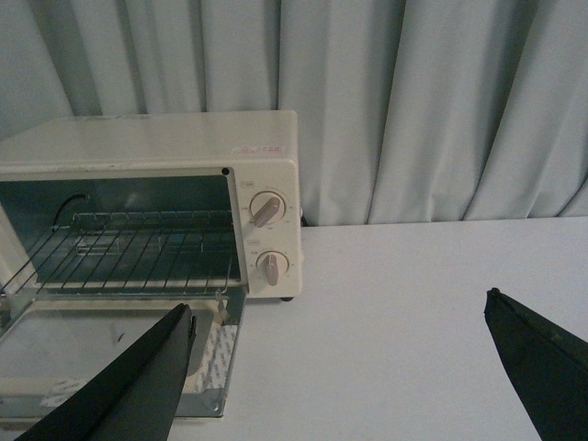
**point (307,275) or point (41,375) nearer to camera**
point (41,375)

**Can you tell how far the oven seen at (267,184) is from the camera?**
36.4cm

**What's the z-distance of point (71,51) from the camera?**
48.2cm

